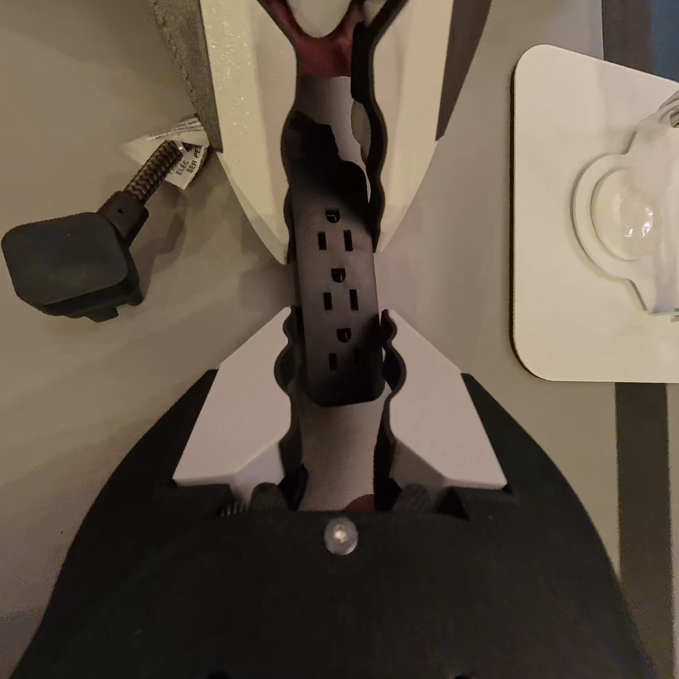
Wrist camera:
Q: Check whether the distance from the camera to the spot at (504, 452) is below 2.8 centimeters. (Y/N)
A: N
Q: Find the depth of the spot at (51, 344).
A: I'd estimate 13.6 centimeters.
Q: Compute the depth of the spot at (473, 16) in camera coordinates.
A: It's 9.2 centimeters away.
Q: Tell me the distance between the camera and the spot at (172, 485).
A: 6.1 centimeters, roughly.
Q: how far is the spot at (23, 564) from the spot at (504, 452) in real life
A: I get 20.7 centimeters.
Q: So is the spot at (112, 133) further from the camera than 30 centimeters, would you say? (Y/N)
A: N
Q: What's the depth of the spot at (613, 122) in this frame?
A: The camera is 20.4 centimeters from the spot at (613, 122).
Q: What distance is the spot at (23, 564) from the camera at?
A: The spot at (23, 564) sits about 12.9 centimeters away.
